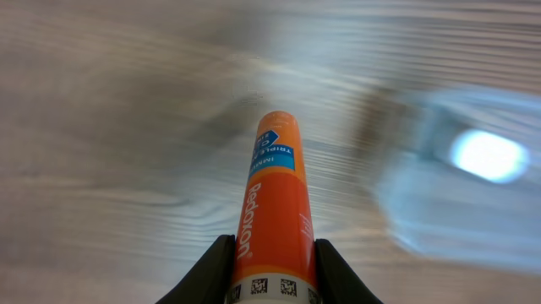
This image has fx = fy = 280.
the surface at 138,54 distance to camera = 0.251m
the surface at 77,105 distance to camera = 0.261m
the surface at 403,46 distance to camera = 0.263m
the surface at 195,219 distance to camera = 0.305m
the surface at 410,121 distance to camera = 0.286m
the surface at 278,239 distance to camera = 0.085m
